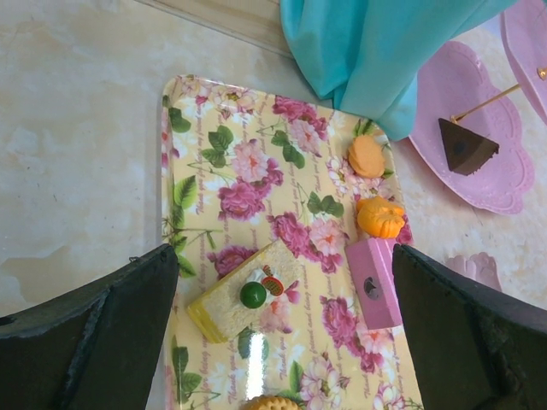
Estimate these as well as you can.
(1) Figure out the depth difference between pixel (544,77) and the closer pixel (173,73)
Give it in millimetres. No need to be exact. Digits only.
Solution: 87
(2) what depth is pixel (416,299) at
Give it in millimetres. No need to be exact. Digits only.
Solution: 118
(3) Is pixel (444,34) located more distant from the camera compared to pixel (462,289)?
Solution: yep
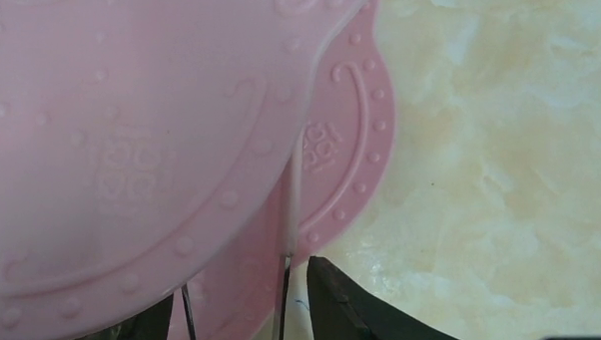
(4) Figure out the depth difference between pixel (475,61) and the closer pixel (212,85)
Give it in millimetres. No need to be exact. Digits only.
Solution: 123
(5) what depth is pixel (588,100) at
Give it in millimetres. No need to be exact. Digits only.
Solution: 199
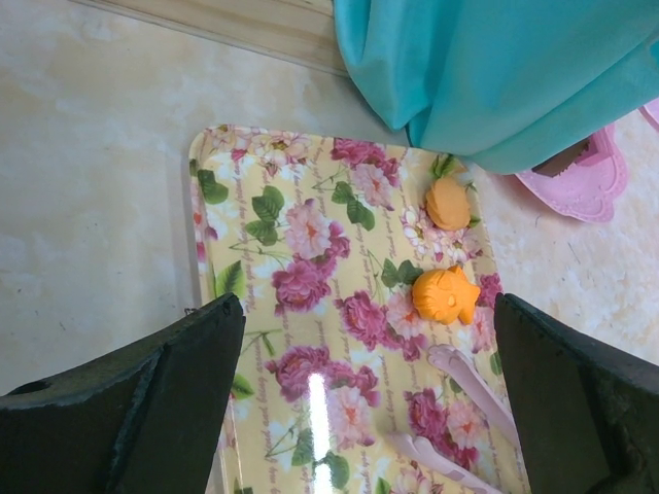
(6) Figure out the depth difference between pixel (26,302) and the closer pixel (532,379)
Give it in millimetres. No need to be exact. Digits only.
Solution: 87
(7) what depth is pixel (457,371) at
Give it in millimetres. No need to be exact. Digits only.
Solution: 277
